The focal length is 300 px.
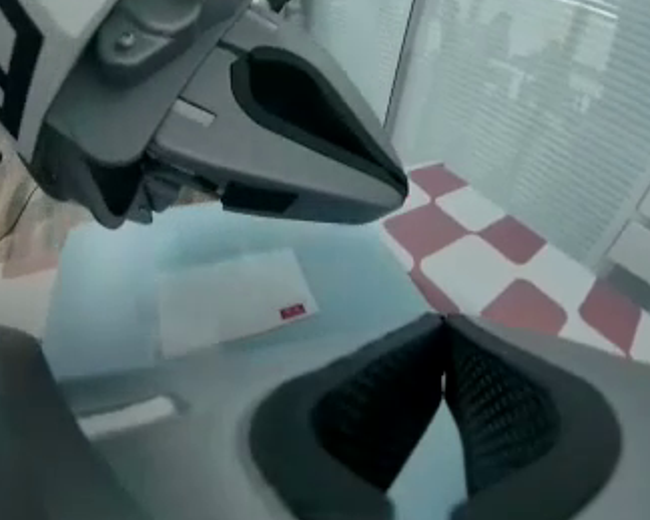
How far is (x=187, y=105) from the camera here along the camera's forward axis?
0.305ft

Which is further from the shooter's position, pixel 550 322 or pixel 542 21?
pixel 542 21

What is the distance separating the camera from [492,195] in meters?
0.78

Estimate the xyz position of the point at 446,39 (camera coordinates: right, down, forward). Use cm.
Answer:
(31.9, -64.7, 68.0)

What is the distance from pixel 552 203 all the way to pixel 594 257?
184 mm

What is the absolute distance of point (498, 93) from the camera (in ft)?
2.02

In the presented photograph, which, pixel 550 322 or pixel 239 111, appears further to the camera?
pixel 550 322

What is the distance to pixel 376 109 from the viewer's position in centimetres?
108.2

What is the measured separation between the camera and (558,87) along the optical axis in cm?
46.7

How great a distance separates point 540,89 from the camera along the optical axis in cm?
50.9

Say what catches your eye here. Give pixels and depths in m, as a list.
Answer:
- white label (233, 300): 0.241 m

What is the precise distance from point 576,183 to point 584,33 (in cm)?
37.2

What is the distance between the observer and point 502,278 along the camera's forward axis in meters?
0.27

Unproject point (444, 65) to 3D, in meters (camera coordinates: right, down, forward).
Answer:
(0.328, -0.580, 0.729)

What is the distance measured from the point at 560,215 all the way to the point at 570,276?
1.591 feet

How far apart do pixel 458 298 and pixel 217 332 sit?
19.0cm

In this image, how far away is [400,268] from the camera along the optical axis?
10.11 inches

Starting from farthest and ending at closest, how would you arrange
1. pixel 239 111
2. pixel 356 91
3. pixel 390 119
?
1. pixel 390 119
2. pixel 356 91
3. pixel 239 111
